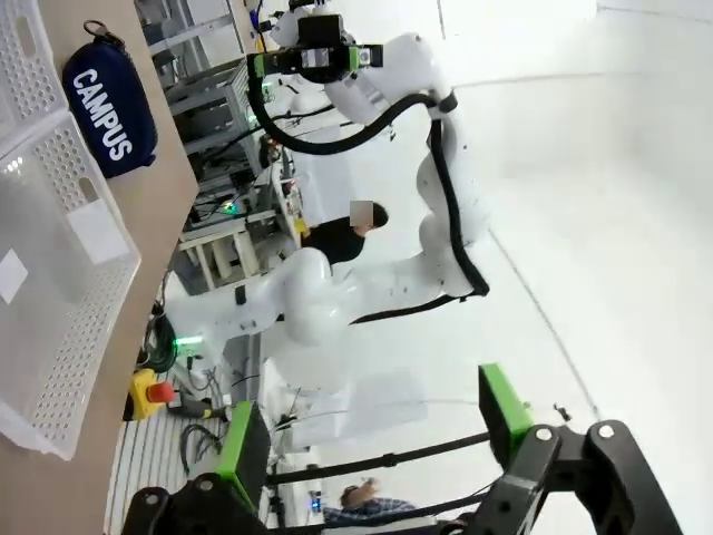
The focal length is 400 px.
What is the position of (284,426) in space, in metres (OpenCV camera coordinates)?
(-0.218, 0.458, 1.148)

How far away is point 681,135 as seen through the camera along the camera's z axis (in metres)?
3.30

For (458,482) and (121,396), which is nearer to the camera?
(121,396)

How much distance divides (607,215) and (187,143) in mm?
3873

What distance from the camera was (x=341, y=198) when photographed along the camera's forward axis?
2494 millimetres

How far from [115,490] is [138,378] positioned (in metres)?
0.21

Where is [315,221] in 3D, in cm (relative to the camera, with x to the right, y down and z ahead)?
(-26.3, -33.6, 255.4)

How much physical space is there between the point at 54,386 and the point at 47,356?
4.5 centimetres

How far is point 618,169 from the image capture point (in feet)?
13.33

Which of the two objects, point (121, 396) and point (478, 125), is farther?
point (478, 125)

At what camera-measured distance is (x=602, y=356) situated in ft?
8.51

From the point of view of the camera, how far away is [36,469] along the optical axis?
0.26 m

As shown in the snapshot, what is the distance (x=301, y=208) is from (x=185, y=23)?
256.9 cm

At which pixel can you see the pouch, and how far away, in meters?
(107, 106), 0.460 meters

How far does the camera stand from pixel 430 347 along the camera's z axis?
311.4 centimetres

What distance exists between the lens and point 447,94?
0.56 m

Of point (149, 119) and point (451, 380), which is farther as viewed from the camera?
point (451, 380)

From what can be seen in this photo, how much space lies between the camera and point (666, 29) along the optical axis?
9.488 ft
